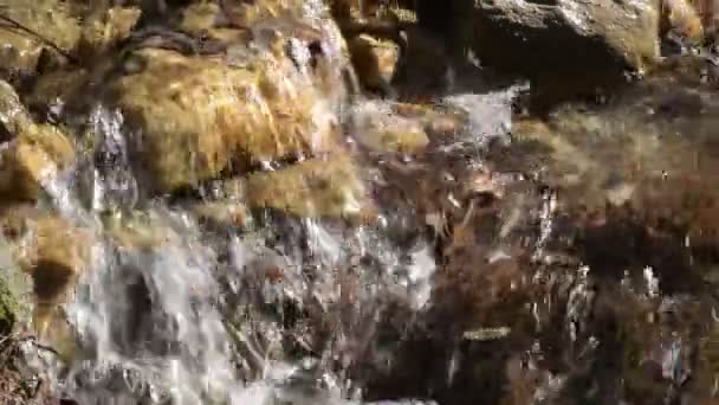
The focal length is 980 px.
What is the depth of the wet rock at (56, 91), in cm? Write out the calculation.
Edge pixels: (79, 68), (40, 118)
Physical size ≈ 32.9 cm
Size in the image = √((79 − 40)² + (118 − 68)²) = 63 px
Distance = focal length × physical size / size in the image = 980 × 32.9 / 63 = 511.8 cm
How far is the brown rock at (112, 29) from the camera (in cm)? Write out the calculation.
Edge pixels: (76, 53), (140, 9)
Physical size ≈ 45.3 cm
Size in the image = √((140 − 76)² + (53 − 9)²) = 78 px
Distance = focal length × physical size / size in the image = 980 × 45.3 / 78 = 569.2 cm
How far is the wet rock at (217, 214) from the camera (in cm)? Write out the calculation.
Edge pixels: (192, 211), (249, 214)
Physical size ≈ 27.0 cm
Size in the image = √((249 − 192)² + (214 − 211)²) = 57 px
Distance = focal length × physical size / size in the image = 980 × 27.0 / 57 = 464.2 cm
